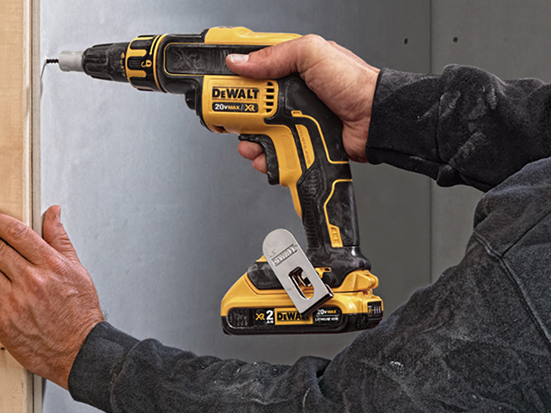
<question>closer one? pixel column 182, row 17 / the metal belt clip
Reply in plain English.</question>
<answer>The nearer to the camera, of pixel column 182, row 17 and the metal belt clip, is the metal belt clip.</answer>
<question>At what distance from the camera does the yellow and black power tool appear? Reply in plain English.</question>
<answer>The photo places the yellow and black power tool at a depth of 83.9 cm.</answer>
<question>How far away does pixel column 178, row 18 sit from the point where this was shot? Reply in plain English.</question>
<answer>Pixel column 178, row 18 appears at a camera distance of 102.5 cm.</answer>
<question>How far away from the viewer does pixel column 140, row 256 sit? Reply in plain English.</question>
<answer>The z-distance from the camera to pixel column 140, row 256 is 98.4 cm.</answer>
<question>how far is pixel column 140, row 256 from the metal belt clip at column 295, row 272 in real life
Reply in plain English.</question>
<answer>As the crow flies, the metal belt clip at column 295, row 272 to pixel column 140, row 256 is 21.1 cm.</answer>
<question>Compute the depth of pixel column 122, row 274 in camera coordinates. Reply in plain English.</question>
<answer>From the viewpoint of this photo, pixel column 122, row 274 is 96.2 cm away.</answer>
